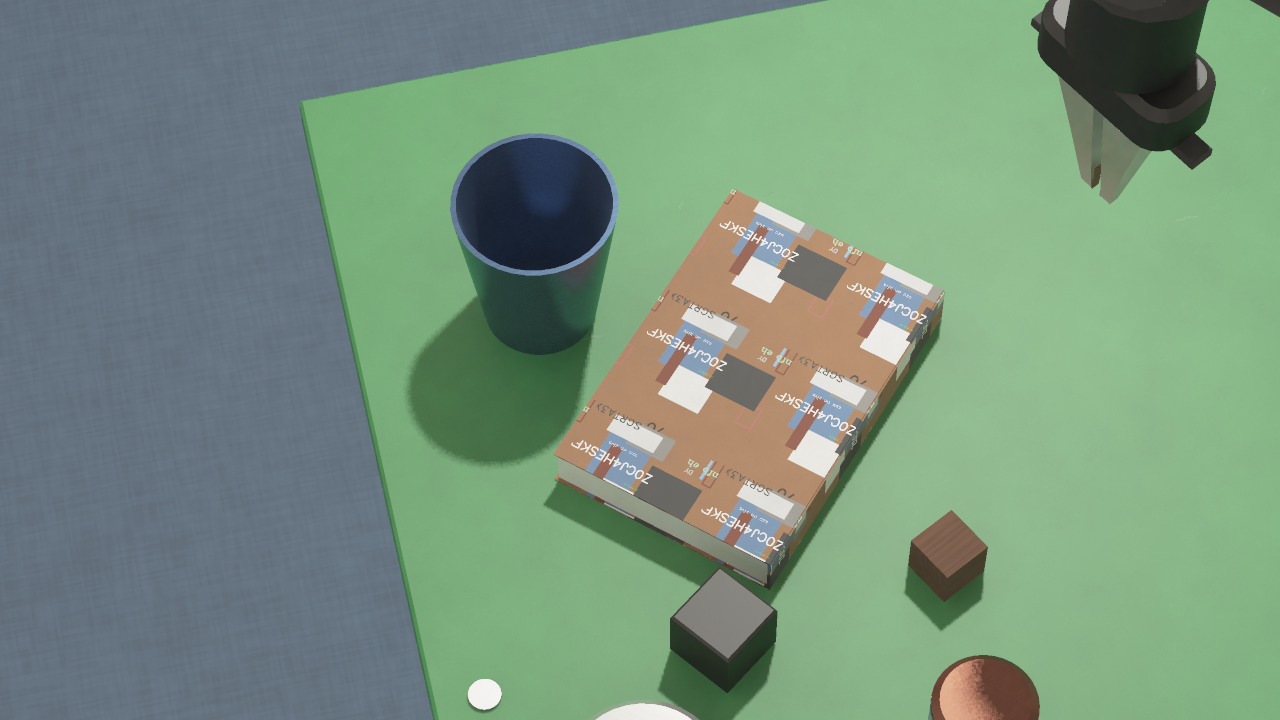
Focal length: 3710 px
Point (277, 184) or the cup @ (536, 229), which one's closer? Answer in a sentence. Checking the cup @ (536, 229) against point (277, 184), the one with less depth is the cup @ (536, 229).
Looking at this photo, what's the depth of the cube @ (947, 555), in feet? Round it. Answer in a sentence. The distance between the camera and the cube @ (947, 555) comes out to 6 ft.
Is point (369, 601) located more distant from the camera compared to point (620, 571)? yep
Does the camera see point (273, 17) from a shorter distance than point (1049, 611)? nope
How far is the coin @ (484, 694) located from point (1049, 611), in feet? Round it. Answer in a sentence. A string stretched from the coin @ (484, 694) to point (1049, 611) would measure 1 ft.
Estimate depth: point (605, 494). Use feet. Round it. Answer in a sentence. Seen from the camera, point (605, 494) lies at a depth of 7 ft.
The book @ (749, 387) is how far from the camera, in feet? Round it. Answer in a sentence. The book @ (749, 387) lies at roughly 7 ft from the camera.
How far is the book @ (749, 387) to point (369, 601), in feet? Round it. Answer in a sentence. The straight-line distance between the book @ (749, 387) and point (369, 601) is 3 ft.
